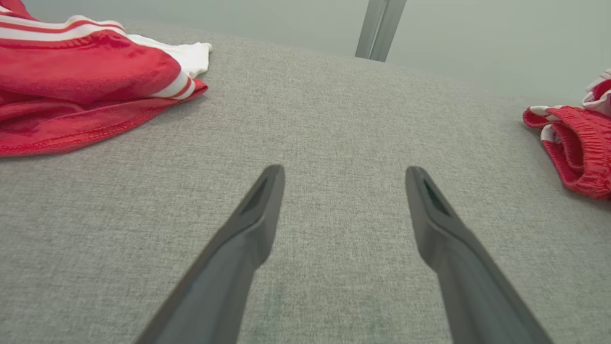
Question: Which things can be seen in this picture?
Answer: Red and white cloth, grey surface, grey post, gripper fingers

Question: What is the distance between the camera and the spot at pixel (300, 187), in centimetres? Return JSON.
Answer: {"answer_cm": 19.3}

Question: Can you tell if the metal post located at (392, 4) is more than 100 centimeters away from the camera? Return JSON.
Answer: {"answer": false}

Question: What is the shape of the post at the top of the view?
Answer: Straight and narrow

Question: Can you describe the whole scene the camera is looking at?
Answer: A grey, fabric-like surface fills most of the view, with red and white cloth lying at the left and right edges. Two dark gripper fingers reach in from the bottom, with nothing between them but the bare surface. A pale background with a grey vertical post is visible at the top.

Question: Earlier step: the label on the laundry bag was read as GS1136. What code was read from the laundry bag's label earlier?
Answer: The laundry bag's label read GS1136.

Question: How far is the spot at pixel (467, 151) beyond the spot at pixel (113, 222) as seen from the camera, in centimetres? Return JSON.
Answer: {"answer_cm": 8.5}

